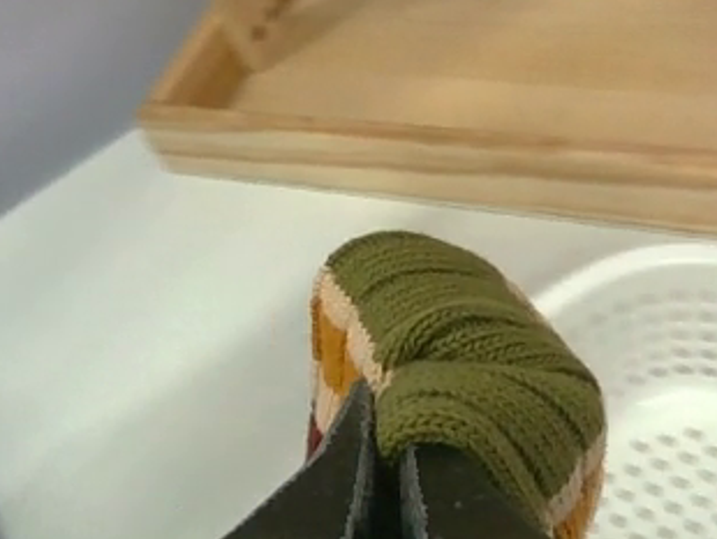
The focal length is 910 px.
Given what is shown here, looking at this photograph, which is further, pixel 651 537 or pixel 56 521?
pixel 56 521

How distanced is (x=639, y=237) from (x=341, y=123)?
180 mm

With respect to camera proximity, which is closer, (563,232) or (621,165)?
(621,165)

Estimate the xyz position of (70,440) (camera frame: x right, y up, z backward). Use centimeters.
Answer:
(-16.1, -9.6, -51.2)

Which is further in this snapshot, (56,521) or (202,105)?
(202,105)

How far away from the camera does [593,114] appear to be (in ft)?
1.758

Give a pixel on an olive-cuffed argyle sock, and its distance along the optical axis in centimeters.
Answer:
(463, 368), 12.4 centimeters

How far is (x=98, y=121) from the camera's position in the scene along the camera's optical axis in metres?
0.729

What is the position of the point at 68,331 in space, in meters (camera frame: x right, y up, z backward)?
(-0.178, -0.038, -0.562)

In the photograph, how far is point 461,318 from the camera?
0.422ft

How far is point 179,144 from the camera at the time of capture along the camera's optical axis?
0.591 metres

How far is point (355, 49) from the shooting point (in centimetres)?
63.7

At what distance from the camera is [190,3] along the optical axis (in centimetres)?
71.9

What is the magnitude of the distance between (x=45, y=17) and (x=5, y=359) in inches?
10.08

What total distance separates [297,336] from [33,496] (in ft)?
0.546

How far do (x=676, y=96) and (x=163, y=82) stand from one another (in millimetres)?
326

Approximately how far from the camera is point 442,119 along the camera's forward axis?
0.570 metres

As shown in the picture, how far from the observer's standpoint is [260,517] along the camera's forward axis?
91 millimetres
